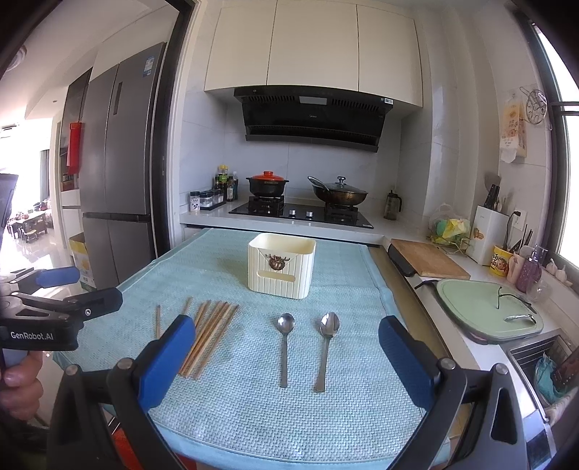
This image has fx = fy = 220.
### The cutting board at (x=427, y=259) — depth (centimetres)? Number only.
65.9

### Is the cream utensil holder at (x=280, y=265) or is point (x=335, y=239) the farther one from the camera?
point (x=335, y=239)

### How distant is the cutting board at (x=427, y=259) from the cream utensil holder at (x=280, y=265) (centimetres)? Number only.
51.9

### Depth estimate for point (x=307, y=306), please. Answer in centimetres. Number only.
53.2

